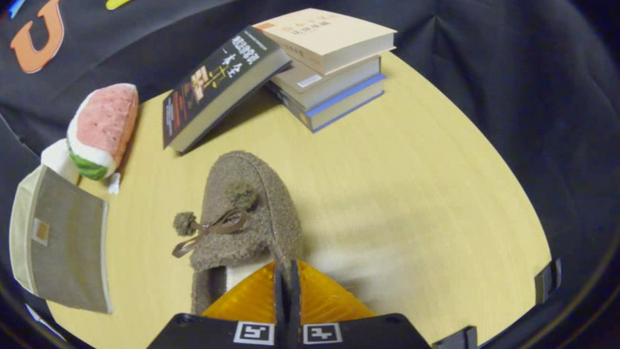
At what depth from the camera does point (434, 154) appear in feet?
0.96

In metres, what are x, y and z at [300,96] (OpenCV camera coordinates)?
(-0.012, -0.125, 0.305)

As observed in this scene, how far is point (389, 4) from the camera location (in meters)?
0.53

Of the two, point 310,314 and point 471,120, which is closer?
point 310,314

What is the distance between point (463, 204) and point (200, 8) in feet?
2.55

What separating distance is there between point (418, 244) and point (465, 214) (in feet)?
0.26

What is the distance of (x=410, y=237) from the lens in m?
0.24

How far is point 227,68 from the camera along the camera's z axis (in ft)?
1.04

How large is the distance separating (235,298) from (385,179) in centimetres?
24.2

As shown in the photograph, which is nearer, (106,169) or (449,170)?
(449,170)

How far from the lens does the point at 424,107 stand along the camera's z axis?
0.35m

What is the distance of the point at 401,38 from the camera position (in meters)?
0.63

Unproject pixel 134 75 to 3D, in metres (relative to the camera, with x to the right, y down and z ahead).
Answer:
(-0.558, -0.352, 0.498)

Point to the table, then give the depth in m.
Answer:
[404,200], 0.265 m

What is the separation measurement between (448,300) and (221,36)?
2.697 feet

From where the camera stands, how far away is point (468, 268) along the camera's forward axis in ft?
0.66

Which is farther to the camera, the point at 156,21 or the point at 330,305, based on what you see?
the point at 156,21

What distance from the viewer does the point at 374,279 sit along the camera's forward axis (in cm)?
21.9
